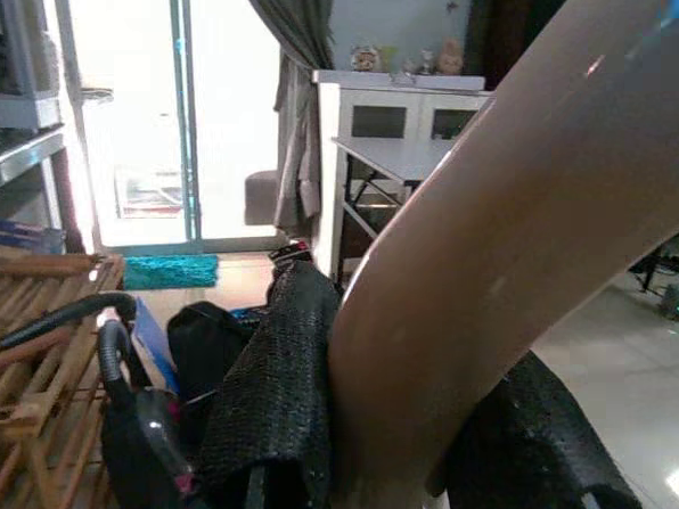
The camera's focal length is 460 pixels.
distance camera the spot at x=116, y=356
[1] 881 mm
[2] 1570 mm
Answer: [1] 881 mm
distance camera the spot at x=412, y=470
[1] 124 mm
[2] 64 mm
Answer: [2] 64 mm
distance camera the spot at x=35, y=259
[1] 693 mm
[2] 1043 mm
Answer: [2] 1043 mm
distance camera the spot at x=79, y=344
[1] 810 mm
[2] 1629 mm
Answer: [1] 810 mm
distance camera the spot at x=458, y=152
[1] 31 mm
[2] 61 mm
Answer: [2] 61 mm
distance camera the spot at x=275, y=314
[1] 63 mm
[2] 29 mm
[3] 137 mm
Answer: [1] 63 mm
